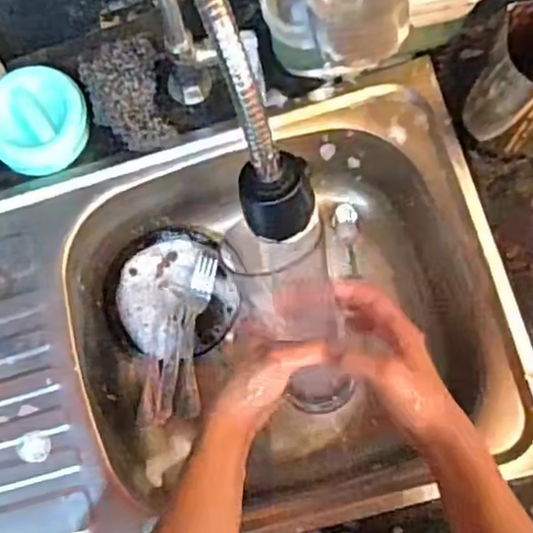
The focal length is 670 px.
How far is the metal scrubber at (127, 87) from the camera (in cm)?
65.6
